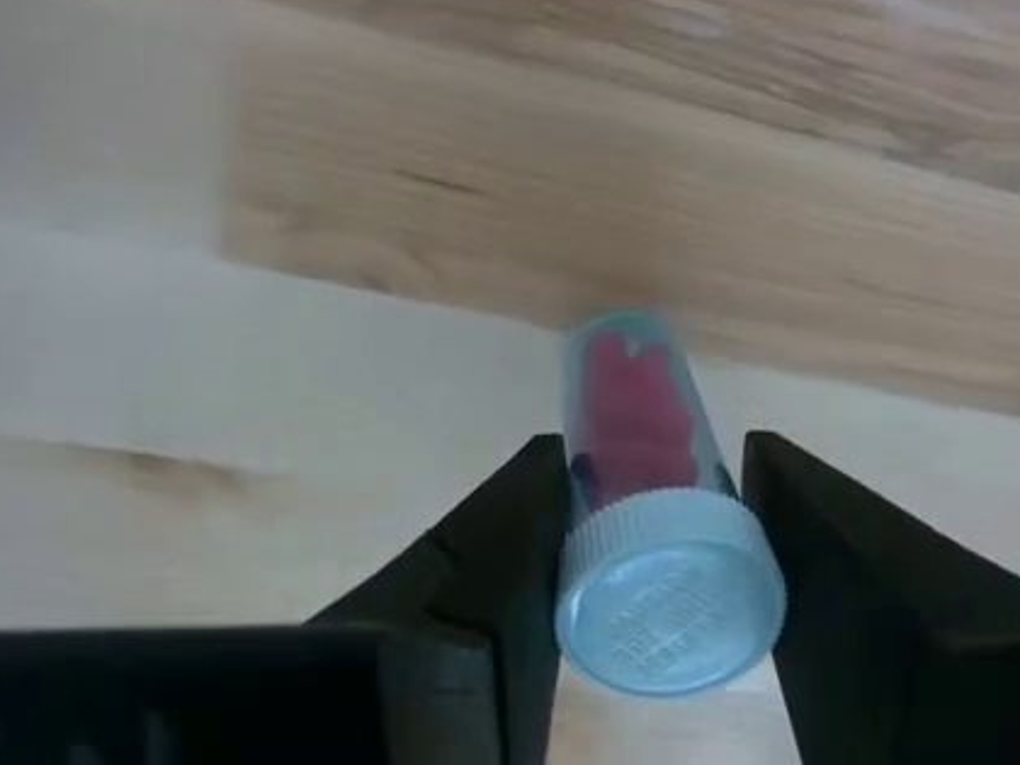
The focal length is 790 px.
The white cap measures 23 mm across.
The white cap appears at a camera distance of 81 mm.
